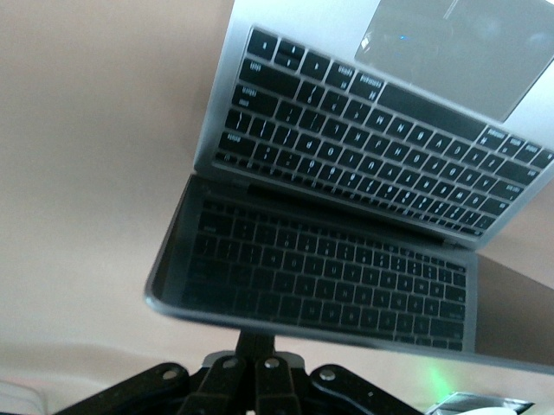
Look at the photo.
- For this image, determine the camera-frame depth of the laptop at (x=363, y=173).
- About 28.3 centimeters
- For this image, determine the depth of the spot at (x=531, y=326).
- About 29.8 centimeters
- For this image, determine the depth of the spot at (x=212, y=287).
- About 19.3 centimeters
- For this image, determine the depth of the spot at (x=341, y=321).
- About 22.1 centimeters
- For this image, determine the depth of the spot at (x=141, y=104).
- About 24.0 centimeters
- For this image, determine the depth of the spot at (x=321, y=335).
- About 20.0 centimeters
